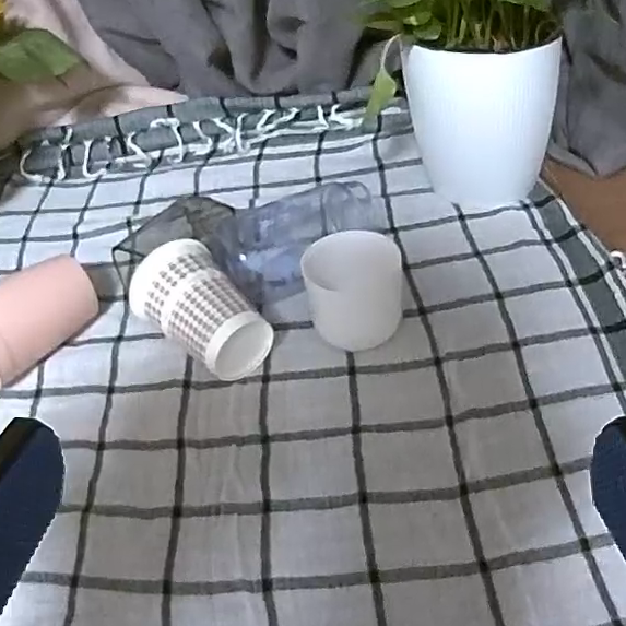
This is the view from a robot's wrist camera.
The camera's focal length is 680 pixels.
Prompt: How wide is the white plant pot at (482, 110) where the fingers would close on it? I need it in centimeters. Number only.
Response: 11.8

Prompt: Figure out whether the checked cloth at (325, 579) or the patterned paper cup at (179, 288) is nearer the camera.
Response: checked cloth

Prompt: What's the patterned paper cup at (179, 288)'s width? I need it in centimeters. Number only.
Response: 5.6

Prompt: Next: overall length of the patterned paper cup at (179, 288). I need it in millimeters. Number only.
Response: 108

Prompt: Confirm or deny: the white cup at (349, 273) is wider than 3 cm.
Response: Yes

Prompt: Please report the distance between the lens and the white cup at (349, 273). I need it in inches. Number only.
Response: 17.4

